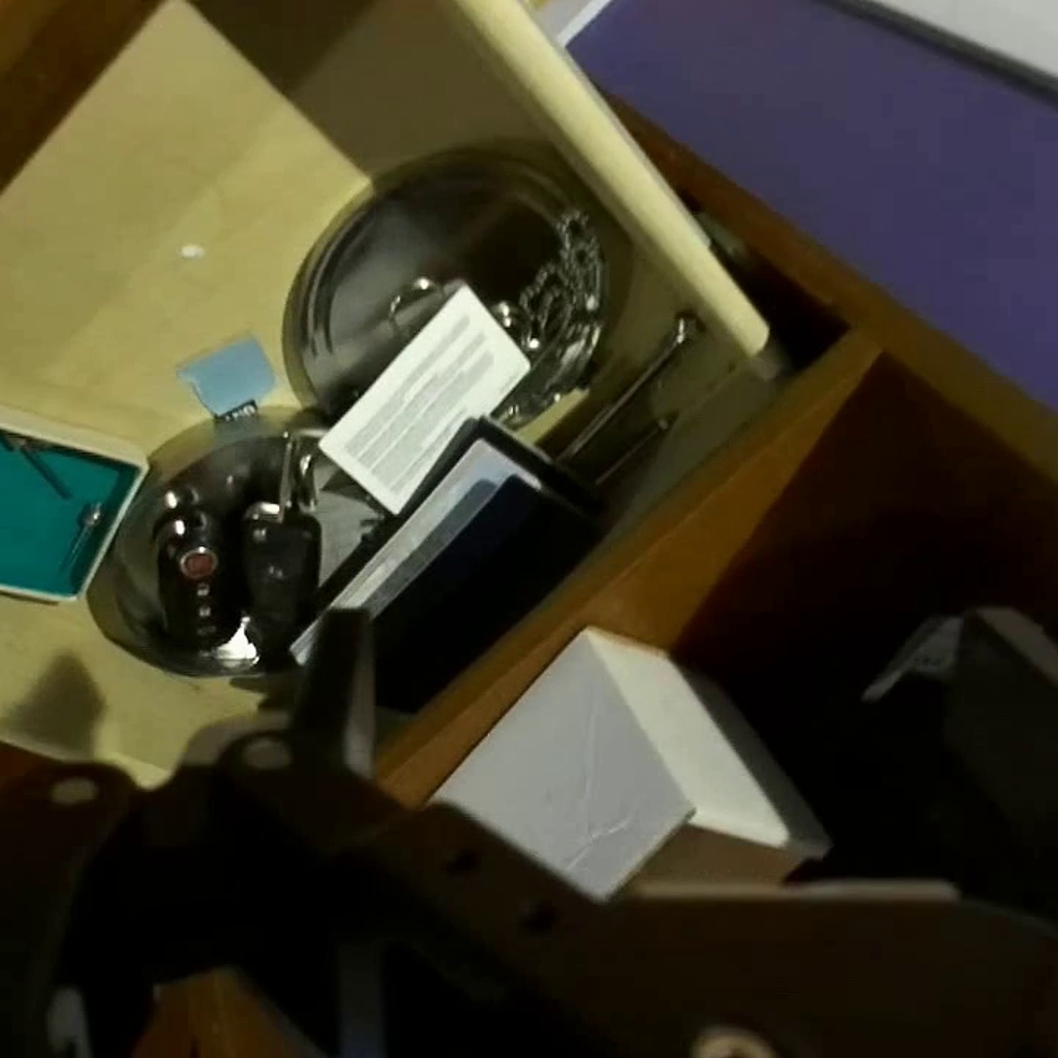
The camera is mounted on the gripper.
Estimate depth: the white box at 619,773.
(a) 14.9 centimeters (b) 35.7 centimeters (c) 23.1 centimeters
b
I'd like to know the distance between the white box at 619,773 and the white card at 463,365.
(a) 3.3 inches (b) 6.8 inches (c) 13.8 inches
b
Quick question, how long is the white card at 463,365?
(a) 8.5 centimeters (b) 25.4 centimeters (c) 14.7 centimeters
a
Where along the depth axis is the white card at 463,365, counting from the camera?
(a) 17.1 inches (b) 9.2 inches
a
